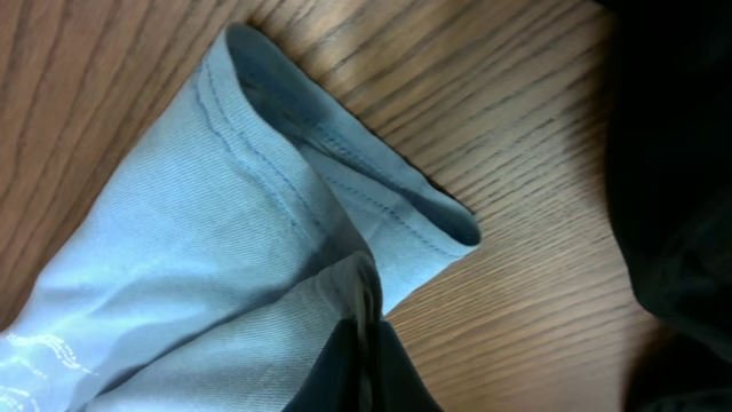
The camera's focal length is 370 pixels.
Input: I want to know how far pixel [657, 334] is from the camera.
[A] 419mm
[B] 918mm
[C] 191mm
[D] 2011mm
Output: C
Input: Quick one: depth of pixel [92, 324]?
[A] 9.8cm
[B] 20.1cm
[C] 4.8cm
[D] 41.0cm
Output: B
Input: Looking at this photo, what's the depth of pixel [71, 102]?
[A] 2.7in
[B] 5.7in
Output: B
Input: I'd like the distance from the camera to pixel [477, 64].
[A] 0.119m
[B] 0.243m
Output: A
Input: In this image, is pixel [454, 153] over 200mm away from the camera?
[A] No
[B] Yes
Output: A
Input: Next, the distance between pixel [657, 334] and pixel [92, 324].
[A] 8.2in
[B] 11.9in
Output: B
